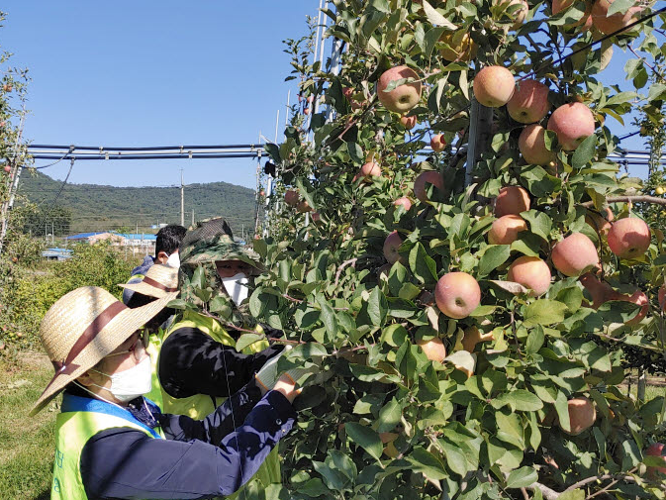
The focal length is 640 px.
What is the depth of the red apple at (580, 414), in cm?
121.3
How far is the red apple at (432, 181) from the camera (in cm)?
138.0
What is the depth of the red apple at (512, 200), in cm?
119.2
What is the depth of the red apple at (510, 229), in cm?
115.9
